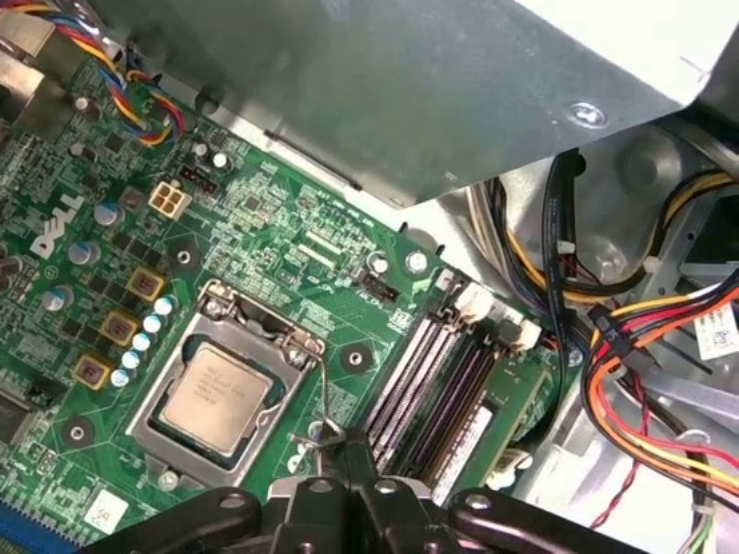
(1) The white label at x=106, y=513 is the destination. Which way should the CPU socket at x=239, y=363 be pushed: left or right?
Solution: left
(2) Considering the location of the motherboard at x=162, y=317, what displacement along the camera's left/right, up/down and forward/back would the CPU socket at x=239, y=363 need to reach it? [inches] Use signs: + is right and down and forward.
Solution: [-1.1, -0.7, 0.0]
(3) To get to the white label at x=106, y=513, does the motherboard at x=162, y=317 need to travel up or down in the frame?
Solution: down
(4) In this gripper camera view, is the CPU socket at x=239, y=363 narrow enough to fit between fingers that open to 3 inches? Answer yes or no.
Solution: yes
